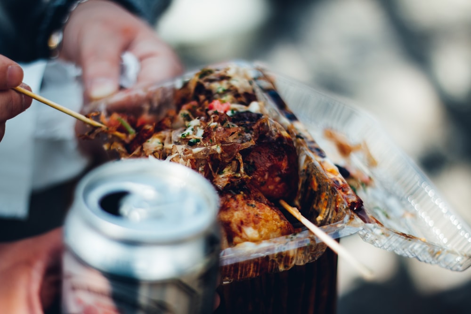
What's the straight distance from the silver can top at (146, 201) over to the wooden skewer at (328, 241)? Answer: 10.3 centimetres
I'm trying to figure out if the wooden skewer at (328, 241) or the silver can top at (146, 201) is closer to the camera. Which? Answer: the silver can top
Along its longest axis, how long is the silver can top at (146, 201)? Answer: 5.6 centimetres
